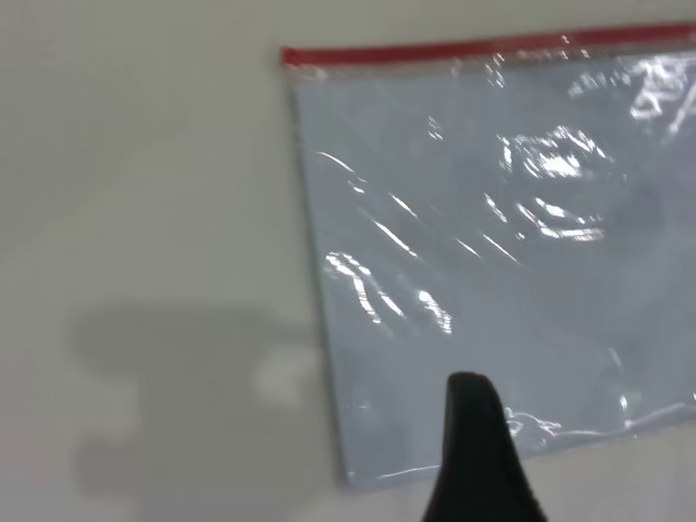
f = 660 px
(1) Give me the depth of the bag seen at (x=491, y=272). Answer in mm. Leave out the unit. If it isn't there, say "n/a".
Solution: 374
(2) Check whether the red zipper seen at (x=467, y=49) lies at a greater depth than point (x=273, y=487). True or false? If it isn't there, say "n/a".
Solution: True.
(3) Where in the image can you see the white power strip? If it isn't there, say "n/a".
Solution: n/a
